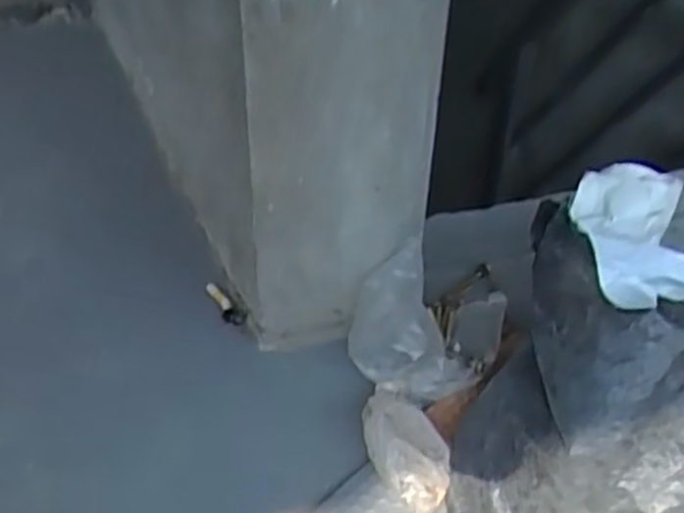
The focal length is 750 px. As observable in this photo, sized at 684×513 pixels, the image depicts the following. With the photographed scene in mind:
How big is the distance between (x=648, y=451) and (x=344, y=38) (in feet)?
0.945

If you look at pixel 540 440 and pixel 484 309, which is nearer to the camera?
pixel 540 440

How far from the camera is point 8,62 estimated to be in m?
0.990

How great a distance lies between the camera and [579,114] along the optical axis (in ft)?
4.619

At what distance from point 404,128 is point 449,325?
0.612 ft

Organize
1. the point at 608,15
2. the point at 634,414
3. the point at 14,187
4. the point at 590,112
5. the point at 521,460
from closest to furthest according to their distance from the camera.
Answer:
the point at 634,414
the point at 521,460
the point at 14,187
the point at 608,15
the point at 590,112

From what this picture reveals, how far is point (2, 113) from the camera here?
0.957 metres

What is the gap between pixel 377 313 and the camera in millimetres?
538

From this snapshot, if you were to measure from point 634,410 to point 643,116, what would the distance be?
3.135ft

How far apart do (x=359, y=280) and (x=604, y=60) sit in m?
0.894

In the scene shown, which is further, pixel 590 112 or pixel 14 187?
pixel 590 112

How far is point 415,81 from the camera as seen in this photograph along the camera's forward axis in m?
0.474

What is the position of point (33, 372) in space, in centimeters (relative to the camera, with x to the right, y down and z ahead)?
(-24.0, 9.0, 58.7)

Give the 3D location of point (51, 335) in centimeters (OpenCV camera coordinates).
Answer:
(-23.6, 6.5, 61.3)

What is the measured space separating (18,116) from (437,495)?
29.21 inches

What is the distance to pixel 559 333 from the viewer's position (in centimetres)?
44.2

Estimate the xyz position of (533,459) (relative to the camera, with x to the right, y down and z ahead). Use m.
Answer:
(0.112, 0.119, 0.438)

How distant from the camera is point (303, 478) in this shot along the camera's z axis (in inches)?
19.93

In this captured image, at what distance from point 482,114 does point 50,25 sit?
0.881 metres

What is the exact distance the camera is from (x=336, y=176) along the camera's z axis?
1.641 feet

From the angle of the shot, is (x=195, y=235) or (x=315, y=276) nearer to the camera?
(x=315, y=276)

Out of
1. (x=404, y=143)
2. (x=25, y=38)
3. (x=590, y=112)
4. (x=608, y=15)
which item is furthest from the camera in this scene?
(x=590, y=112)

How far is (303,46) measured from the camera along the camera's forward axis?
0.439 meters
